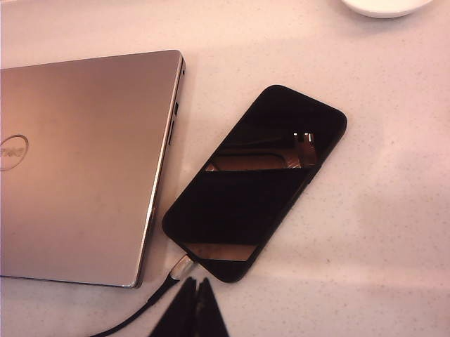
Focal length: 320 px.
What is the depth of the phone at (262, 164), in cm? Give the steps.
Real size ≈ 16.4 cm
Edges: (193, 259), (311, 98)
Size in the image = √((311 − 193)² + (259 − 98)²) = 200 px
Distance = focal length × real size ÷ size in the image = 320 × 16.4 ÷ 200 = 26.2 cm
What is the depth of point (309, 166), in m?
0.25
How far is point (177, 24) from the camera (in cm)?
37.3
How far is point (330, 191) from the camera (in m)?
0.25
